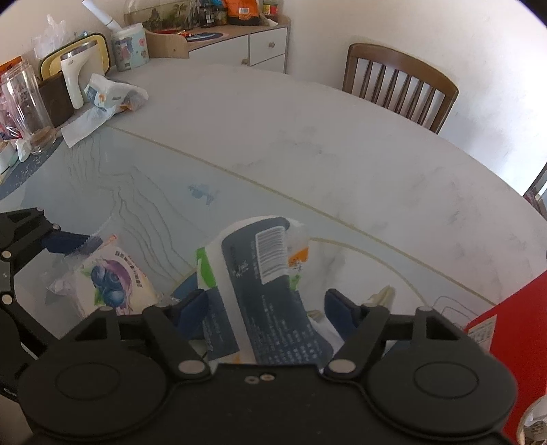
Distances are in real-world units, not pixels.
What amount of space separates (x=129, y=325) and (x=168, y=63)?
67.4 centimetres

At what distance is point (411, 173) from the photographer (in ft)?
0.948

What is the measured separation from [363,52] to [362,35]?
10.3 centimetres

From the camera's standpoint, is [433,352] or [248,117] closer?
[433,352]

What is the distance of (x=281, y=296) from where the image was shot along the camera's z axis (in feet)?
0.364

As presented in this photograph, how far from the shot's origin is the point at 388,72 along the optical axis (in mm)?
789

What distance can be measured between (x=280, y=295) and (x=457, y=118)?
1130mm

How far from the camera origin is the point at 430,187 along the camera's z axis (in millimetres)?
277

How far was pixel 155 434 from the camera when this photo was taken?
0.110 feet

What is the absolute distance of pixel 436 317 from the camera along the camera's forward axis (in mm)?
75

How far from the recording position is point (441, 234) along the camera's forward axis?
9.22 inches

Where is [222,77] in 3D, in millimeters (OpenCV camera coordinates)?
(-92, -309, 430)

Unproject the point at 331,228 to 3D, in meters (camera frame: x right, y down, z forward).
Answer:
(0.058, -0.005, 0.230)

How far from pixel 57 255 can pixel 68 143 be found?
227 mm

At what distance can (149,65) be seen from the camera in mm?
507

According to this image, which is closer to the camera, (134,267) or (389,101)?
(134,267)

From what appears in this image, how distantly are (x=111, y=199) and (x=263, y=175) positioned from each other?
0.170m

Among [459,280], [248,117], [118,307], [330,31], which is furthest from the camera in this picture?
[330,31]

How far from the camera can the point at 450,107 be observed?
68.3cm

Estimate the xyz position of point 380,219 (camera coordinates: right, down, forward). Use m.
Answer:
(0.113, -0.015, 0.240)

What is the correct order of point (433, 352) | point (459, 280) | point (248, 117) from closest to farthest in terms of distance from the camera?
1. point (433, 352)
2. point (459, 280)
3. point (248, 117)

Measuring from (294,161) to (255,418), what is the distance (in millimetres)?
271

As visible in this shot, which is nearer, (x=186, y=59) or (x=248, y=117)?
(x=248, y=117)
